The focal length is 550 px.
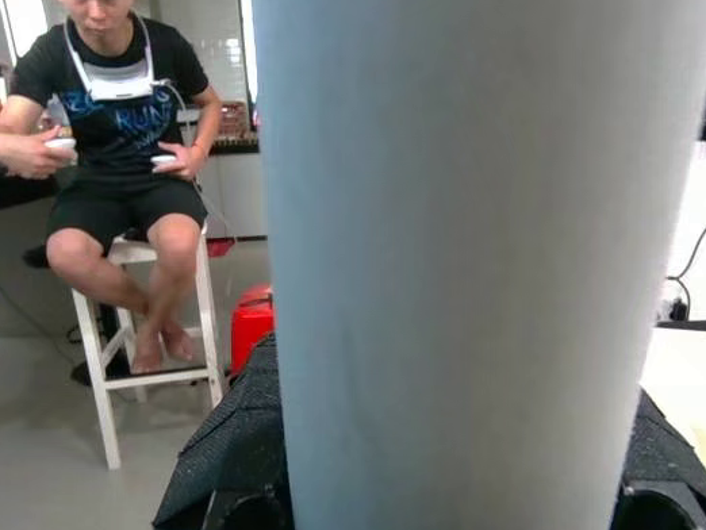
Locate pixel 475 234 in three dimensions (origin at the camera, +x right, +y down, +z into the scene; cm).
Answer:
(1.1, -0.3, 4.7)

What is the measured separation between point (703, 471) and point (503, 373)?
0.031 m

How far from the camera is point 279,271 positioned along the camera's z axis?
0.059m

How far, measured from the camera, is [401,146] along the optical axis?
0.151ft

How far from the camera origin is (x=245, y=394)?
0.239 feet

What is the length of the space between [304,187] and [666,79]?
32 mm

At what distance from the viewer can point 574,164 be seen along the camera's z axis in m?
0.046

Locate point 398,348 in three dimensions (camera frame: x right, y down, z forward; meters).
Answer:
(0.004, 0.008, 0.053)

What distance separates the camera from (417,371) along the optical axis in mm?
54

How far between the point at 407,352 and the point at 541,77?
2.7cm

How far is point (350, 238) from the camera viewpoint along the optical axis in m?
0.051

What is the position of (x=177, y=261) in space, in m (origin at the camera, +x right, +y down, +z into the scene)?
(-0.438, -0.008, 1.370)

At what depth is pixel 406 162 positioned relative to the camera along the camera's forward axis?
1.82 inches

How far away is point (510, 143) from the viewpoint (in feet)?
0.146

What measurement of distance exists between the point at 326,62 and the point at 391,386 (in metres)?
0.031

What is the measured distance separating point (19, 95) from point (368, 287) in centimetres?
138.2

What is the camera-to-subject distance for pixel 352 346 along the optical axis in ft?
0.179
